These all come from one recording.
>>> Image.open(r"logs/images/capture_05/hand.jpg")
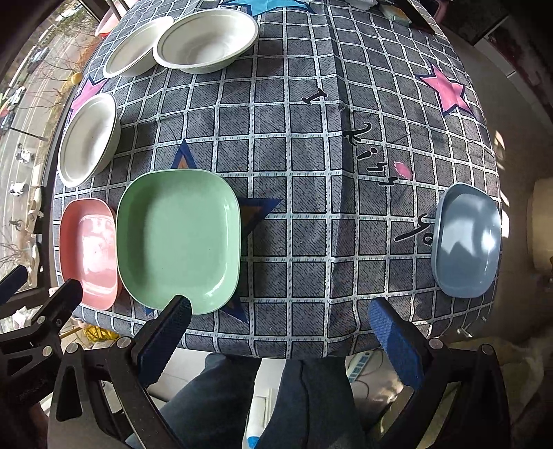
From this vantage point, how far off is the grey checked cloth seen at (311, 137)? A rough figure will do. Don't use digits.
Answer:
twenty-two centimetres
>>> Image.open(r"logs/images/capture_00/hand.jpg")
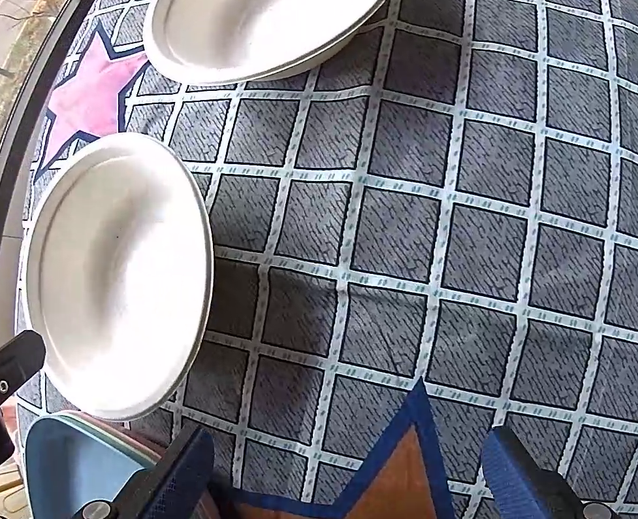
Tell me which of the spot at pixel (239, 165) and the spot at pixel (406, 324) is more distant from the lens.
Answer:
the spot at pixel (239, 165)
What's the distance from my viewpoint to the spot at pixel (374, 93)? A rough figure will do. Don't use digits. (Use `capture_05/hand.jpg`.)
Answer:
twenty-two centimetres
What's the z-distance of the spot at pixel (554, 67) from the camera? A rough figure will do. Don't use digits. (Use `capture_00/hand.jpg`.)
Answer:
eighteen centimetres
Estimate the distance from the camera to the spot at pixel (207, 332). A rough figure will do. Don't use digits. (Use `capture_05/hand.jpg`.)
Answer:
twenty-three centimetres
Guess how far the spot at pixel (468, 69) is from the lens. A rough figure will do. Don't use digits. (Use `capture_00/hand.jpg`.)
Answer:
twenty centimetres
